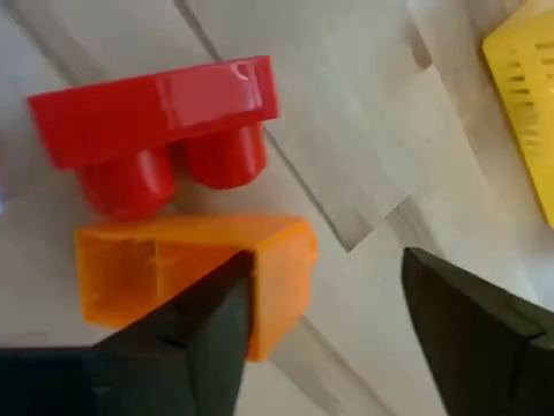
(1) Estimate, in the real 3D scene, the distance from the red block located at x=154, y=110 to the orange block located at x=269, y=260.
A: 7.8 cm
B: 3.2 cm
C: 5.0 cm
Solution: C
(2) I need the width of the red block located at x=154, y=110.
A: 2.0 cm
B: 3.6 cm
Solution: B
